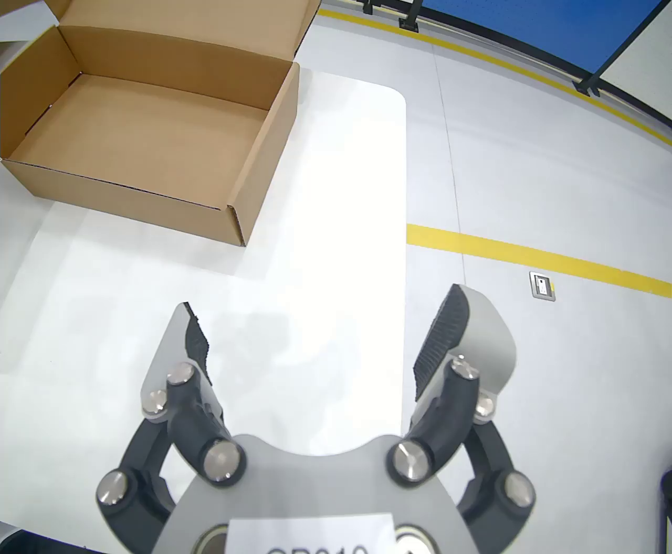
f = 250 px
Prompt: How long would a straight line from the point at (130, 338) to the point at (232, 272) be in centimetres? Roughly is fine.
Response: 10 centimetres

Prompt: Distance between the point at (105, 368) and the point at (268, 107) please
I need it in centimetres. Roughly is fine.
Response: Approximately 33 centimetres.

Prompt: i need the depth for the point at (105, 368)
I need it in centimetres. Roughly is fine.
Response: 20 centimetres.

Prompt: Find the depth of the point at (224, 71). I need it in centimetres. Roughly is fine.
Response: Roughly 30 centimetres from the viewpoint.

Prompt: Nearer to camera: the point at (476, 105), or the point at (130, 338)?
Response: The point at (130, 338) is the nearer one.

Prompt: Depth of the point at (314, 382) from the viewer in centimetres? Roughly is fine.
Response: Roughly 22 centimetres.

